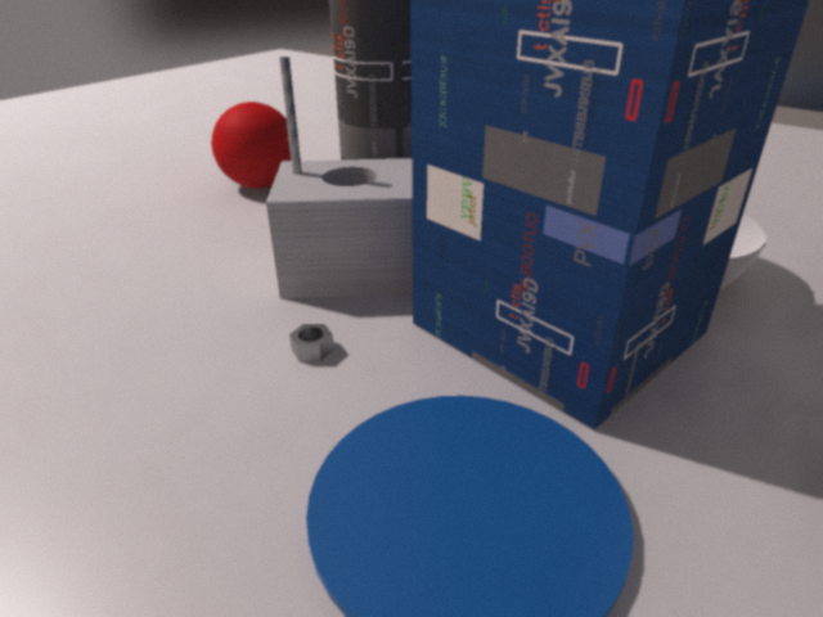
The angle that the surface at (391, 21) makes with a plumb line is 0 degrees.
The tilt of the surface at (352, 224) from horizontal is 90 degrees.
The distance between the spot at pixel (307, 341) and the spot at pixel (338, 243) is 50 millimeters.
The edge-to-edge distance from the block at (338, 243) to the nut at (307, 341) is 36 millimeters.
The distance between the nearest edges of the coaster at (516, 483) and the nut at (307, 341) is 44 millimeters.
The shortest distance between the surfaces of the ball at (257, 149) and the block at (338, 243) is 77 millimeters.
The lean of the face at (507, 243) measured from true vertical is 0 degrees.
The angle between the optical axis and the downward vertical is 58 degrees.
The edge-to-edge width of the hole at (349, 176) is 28 millimeters.
